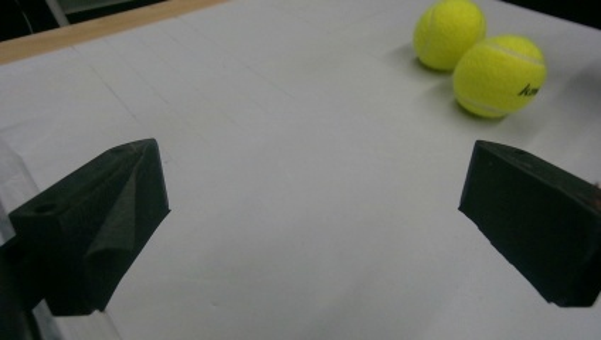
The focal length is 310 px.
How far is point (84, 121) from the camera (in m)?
0.255
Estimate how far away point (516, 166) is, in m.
0.073
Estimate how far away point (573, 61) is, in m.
0.359
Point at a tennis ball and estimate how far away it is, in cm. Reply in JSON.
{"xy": [499, 74], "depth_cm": 23.9}
